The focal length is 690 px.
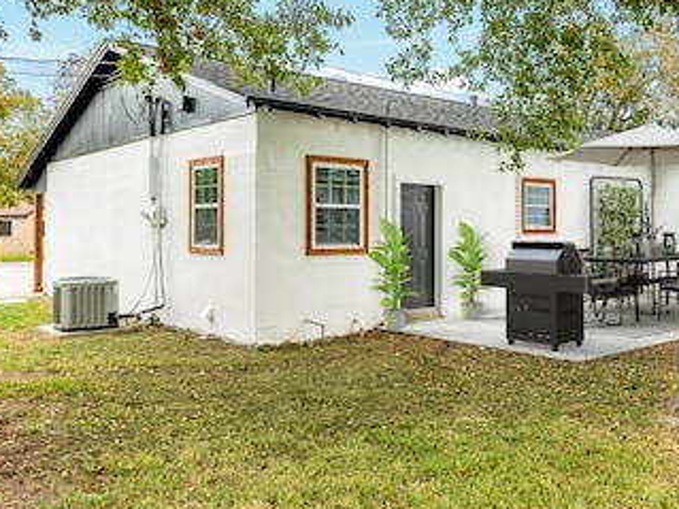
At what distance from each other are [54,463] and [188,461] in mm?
776

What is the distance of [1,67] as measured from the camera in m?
28.2

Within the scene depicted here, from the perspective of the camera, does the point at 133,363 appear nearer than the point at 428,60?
No

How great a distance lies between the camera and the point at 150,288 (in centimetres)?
1079

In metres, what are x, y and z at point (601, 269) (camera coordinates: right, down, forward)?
(4.27, 0.25, 10.82)

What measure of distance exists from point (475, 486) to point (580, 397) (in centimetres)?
218

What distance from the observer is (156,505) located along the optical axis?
3.76 metres

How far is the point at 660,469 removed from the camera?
3.85 meters

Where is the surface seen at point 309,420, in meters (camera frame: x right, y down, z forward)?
(-0.19, 1.21, 5.23)

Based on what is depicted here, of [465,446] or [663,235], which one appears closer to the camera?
[465,446]

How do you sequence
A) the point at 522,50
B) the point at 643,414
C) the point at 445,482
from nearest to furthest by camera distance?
1. the point at 445,482
2. the point at 643,414
3. the point at 522,50

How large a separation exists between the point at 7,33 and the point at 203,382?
4.75 meters

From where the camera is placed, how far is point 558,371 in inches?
256

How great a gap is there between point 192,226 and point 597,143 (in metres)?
5.56

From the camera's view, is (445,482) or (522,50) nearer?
(445,482)

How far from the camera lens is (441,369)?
22.6 ft

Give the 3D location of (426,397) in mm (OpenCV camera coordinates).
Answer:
(747, 1190, 5813)

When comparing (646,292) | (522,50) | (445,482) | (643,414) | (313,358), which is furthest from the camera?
(646,292)

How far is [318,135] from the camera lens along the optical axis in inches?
345

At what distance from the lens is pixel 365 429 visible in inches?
196

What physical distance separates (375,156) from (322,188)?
3.07ft

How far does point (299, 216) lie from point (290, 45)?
2.35 metres

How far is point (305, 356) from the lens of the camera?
7.84 meters
